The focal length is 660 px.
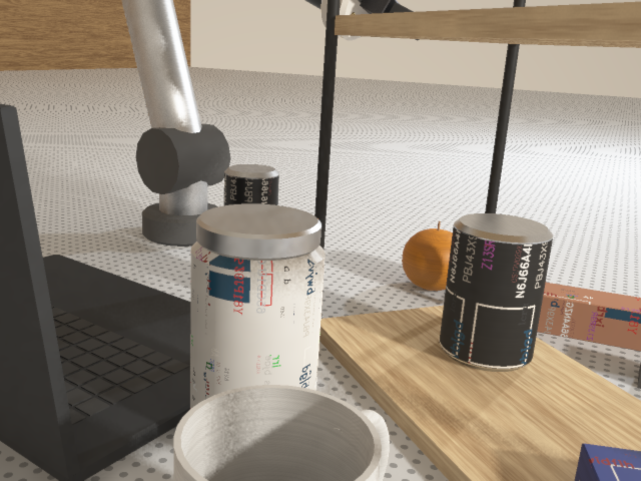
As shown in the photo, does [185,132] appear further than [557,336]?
Yes

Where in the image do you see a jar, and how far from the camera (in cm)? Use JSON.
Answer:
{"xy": [254, 299], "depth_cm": 36.5}

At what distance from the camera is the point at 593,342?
24.50 inches

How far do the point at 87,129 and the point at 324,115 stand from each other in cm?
138.3

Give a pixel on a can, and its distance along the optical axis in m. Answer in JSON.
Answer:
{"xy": [495, 291], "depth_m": 0.499}

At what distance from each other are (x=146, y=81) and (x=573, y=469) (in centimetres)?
63.8

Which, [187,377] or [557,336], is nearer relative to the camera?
[187,377]

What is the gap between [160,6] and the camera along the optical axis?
0.800 m

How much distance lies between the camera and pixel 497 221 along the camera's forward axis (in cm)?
52.6

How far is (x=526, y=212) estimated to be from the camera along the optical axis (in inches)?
43.58

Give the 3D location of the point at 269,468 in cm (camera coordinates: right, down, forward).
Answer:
(-2.6, 11.5, 33.3)

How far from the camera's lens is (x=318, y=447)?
32.4 cm

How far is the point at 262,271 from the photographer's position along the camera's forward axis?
36.2 cm

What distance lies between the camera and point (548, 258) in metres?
0.507

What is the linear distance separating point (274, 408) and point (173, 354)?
0.705ft

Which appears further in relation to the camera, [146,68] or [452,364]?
[146,68]

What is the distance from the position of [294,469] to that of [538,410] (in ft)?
0.702

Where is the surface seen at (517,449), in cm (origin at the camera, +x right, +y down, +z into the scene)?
(12.3, 13.1, 42.2)

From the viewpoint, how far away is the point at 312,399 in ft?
1.047
